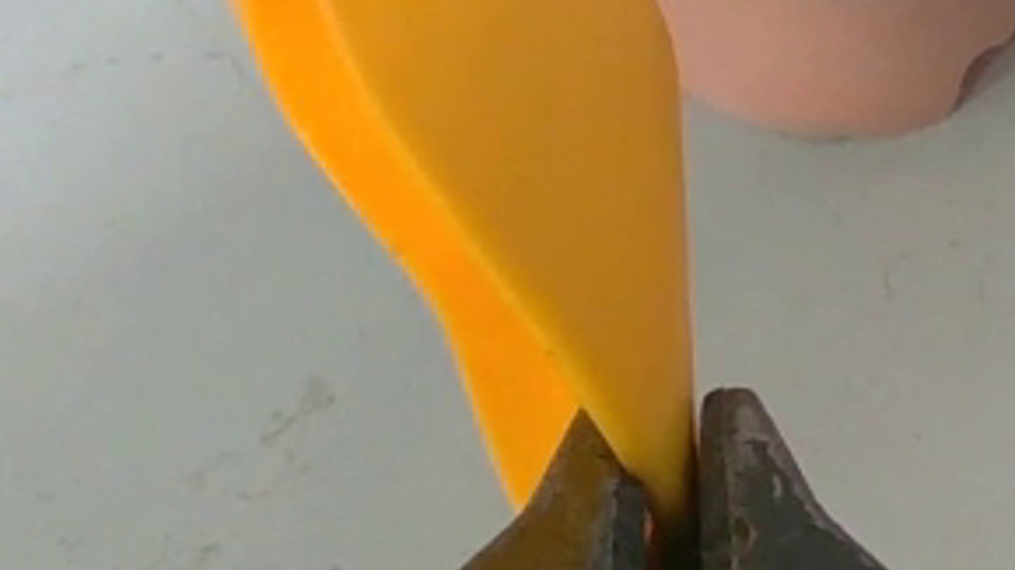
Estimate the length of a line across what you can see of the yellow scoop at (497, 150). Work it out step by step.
Physical span ≈ 3.9 cm
Edges: (369, 225), (671, 50)
Span in pixels = √((671 - 369)² + (225 - 50)²) = 349 px
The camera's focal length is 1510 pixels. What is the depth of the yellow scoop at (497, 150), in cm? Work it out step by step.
Distance from the camera = focal length × physical span / span in pixels = 1510 × 3.9 / 349 = 16.9 cm
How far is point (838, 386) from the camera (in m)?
0.445
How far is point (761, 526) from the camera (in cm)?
10.7
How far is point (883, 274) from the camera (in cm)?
46.4
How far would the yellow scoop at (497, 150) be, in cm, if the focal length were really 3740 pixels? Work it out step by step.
Distance from the camera = focal length × physical span / span in pixels = 3740 × 3.9 / 349 = 41.8 cm
